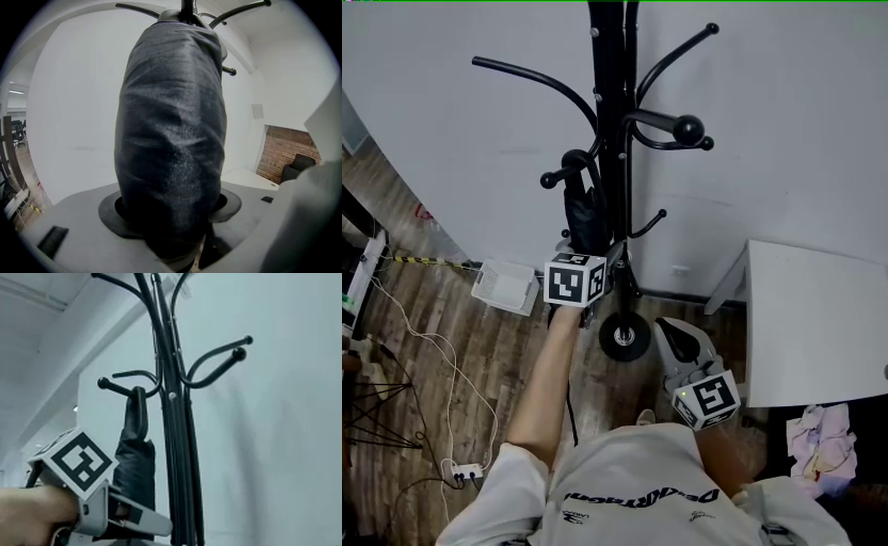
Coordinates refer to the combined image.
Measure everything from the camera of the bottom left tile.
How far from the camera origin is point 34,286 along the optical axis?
192.7 centimetres

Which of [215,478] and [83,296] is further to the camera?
[83,296]

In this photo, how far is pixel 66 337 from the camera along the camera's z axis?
2056 mm

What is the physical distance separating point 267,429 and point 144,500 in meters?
0.433

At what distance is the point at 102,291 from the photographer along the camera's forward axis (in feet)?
5.520

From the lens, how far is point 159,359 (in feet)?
1.285

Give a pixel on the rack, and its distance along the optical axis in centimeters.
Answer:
(171, 408), 34.5 centimeters

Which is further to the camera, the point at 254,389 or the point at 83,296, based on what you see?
the point at 83,296

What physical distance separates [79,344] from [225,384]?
1.498m

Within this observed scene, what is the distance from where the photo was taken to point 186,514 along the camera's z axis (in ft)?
0.923

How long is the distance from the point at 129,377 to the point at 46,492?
0.948 metres

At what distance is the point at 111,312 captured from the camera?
1399 millimetres

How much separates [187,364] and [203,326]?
174mm

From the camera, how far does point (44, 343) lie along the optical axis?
2801 millimetres

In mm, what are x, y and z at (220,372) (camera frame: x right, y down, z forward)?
(79, -59, 318)

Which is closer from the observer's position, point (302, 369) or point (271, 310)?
point (302, 369)

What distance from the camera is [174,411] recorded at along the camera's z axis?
0.339 meters

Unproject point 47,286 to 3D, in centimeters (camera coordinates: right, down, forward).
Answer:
(-144.0, -160.3, 198.5)
